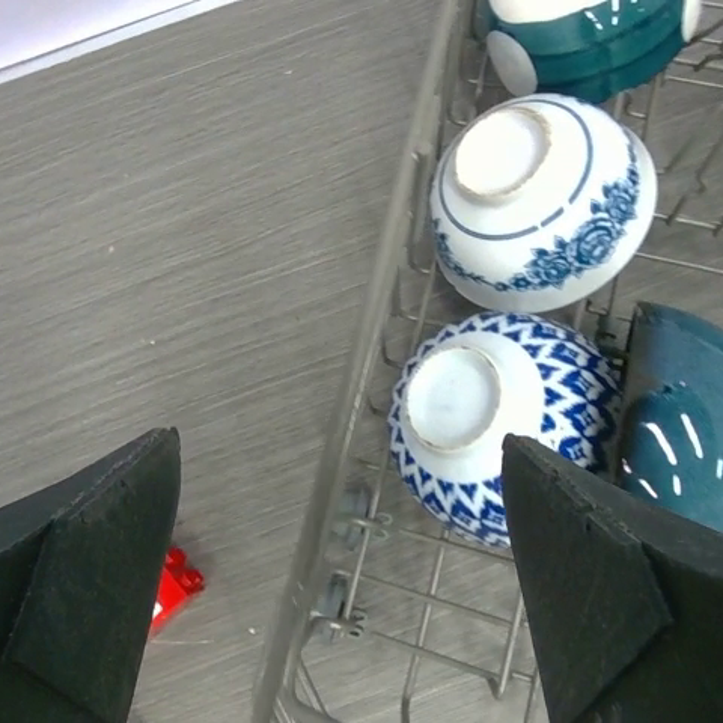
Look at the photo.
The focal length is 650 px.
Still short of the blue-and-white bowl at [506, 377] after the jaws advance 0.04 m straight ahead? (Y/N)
Y
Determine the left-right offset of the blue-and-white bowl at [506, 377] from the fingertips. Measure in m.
right: 0.070
